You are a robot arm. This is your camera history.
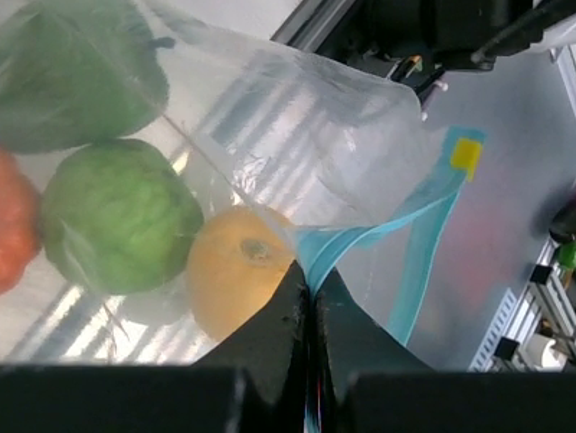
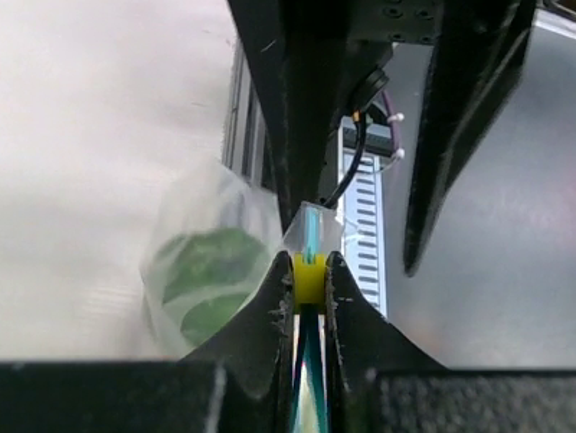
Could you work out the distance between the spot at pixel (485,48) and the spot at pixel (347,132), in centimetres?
43.5cm
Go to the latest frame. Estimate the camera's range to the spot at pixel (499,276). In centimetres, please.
54.3cm
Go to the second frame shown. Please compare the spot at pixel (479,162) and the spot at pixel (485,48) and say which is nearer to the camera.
The spot at pixel (485,48)
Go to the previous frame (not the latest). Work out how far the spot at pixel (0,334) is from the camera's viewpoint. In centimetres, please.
33.9cm
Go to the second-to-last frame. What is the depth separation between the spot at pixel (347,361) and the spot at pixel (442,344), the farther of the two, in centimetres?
57.6cm
